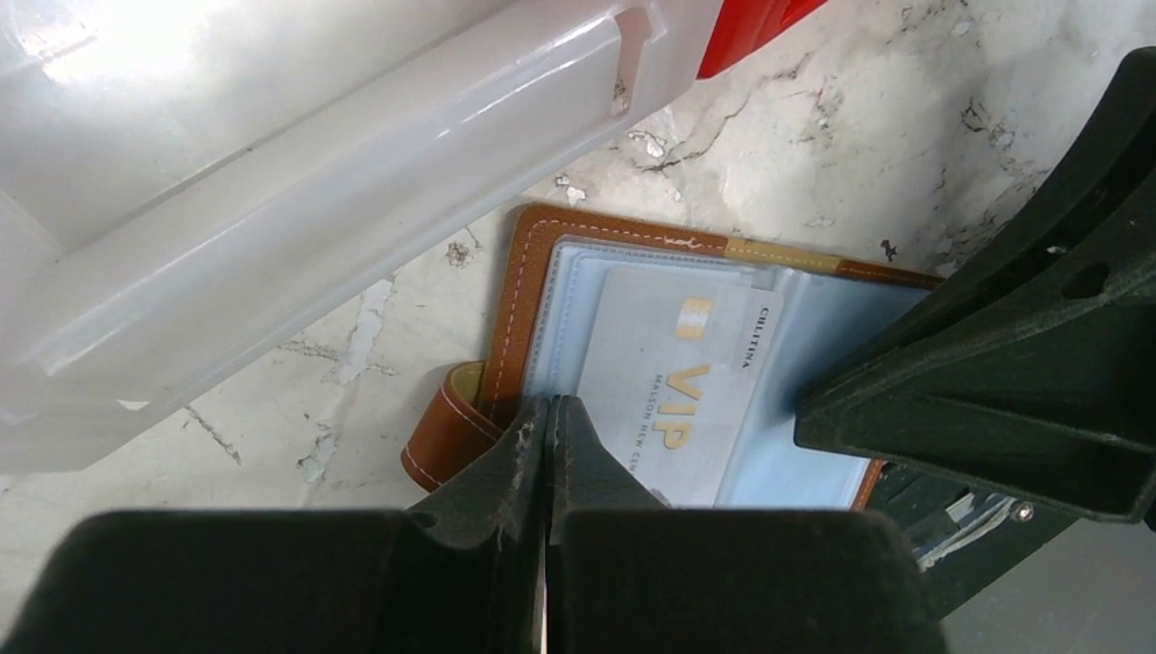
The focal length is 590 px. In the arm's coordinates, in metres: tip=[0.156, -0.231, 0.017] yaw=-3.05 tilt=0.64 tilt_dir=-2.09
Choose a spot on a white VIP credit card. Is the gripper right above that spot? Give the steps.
White VIP credit card: pixel (685, 327)
Where the gripper would land: (544, 395)
Gap right in the picture: about 0.037 m
Gap up in the picture: about 0.017 m
Picture right, in the arm's axes = (cos(yaw), sin(yaw)) = (cos(-3.05), sin(-3.05)) = (-0.996, -0.091)
Picture up, in the arm's axes = (-sin(yaw), cos(yaw)) = (0.091, -0.996)
Move = gap right * picture right + gap up * picture up = 0.037 * (-0.996, -0.091) + 0.017 * (0.091, -0.996) = (-0.035, -0.020) m
Target = tip + move = (0.156, -0.231) + (-0.035, -0.020) = (0.121, -0.251) m
Distance to move = sqrt((-0.035)^2 + (-0.020)^2) = 0.040 m
Lined up (within 0.02 m)? 0.040 >= 0.02, so no
